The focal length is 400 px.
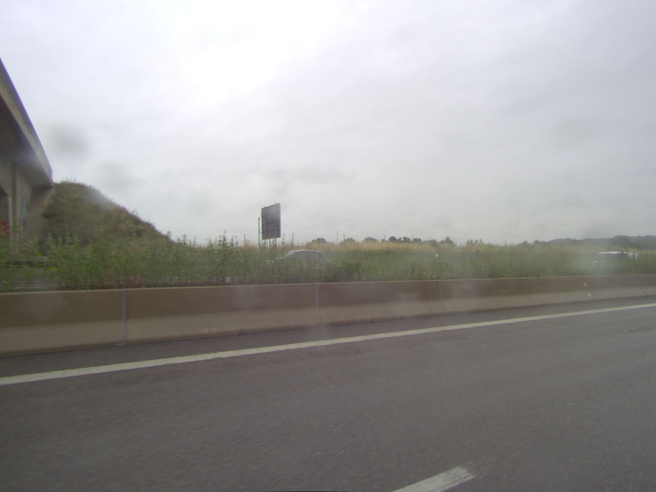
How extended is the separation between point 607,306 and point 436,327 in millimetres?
6605

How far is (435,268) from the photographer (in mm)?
11246

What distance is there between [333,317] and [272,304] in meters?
1.30

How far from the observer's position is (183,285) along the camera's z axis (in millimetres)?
6682

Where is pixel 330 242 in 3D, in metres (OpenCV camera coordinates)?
(0.19, -0.27, 35.85)

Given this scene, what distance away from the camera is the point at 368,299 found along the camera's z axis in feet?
28.7

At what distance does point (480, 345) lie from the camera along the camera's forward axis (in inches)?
255

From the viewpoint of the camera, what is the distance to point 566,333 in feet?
24.6

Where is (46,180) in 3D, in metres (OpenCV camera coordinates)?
(-21.86, -4.87, 30.48)

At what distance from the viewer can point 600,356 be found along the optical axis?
598cm

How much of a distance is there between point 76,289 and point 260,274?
135 inches

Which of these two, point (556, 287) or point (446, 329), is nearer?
point (446, 329)

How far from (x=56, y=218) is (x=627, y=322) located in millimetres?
32346

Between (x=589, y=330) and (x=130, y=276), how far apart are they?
28.2ft

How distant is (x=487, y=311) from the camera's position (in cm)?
1007

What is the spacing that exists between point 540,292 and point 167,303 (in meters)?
10.6

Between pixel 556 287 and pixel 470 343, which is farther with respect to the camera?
pixel 556 287

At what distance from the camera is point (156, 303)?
6.38 metres

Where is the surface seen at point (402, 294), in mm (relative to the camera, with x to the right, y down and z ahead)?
(1700, 1058, 9310)

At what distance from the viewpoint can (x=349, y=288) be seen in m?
8.48

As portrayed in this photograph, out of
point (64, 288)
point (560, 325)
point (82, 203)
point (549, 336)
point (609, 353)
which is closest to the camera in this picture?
point (609, 353)

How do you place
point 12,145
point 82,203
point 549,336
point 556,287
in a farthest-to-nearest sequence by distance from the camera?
1. point 82,203
2. point 12,145
3. point 556,287
4. point 549,336

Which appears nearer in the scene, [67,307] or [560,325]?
[67,307]
